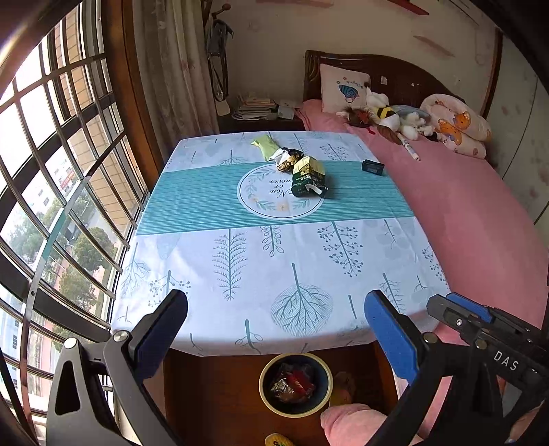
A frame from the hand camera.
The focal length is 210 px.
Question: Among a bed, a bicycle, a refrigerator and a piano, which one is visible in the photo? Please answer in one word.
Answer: Bed

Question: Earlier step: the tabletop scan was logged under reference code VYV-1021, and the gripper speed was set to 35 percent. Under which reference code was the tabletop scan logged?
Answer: The tabletop scan was logged under reference code VYV-1021.

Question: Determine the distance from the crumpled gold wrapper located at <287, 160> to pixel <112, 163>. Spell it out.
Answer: twenty-eight inches

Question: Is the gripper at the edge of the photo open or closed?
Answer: Wide open

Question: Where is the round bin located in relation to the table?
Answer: The round bin is on the floor by the near edge of the table.

